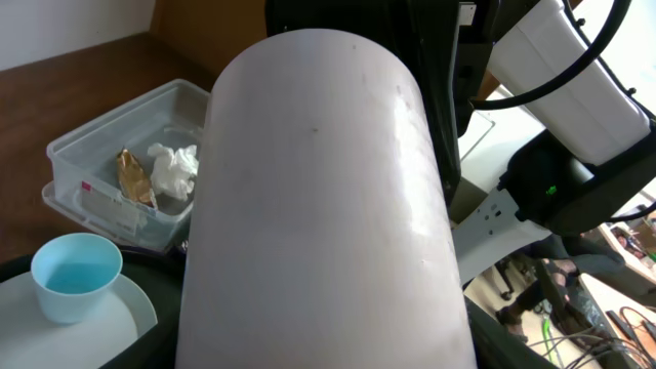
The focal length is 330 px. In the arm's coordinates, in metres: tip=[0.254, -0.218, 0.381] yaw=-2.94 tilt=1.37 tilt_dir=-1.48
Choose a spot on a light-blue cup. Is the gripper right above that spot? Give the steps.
Light-blue cup: at (75, 276)
Spot straight below the gripper: (325, 303)
Offset right in the image ≈ -0.142 m
Offset up in the image ≈ 0.174 m
Image right, in the arm's axes = (cos(yaw), sin(yaw)) = (cos(-2.94), sin(-2.94)) = (-0.980, -0.200)
Image up, in the arm's axes = (-sin(yaw), cos(yaw)) = (0.200, -0.980)
Move = offset right · image right + offset up · image up = -0.142 · (-0.980, -0.200) + 0.174 · (0.200, -0.980) = (0.174, -0.142) m
Goal = tip + move = (0.254, -0.218) + (0.174, -0.142) = (0.428, -0.360) m
Length of the move = √(0.174² + (-0.142)²) = 0.225 m
Lined up (within 0.02 m)? 0.225 ≥ 0.02, so no
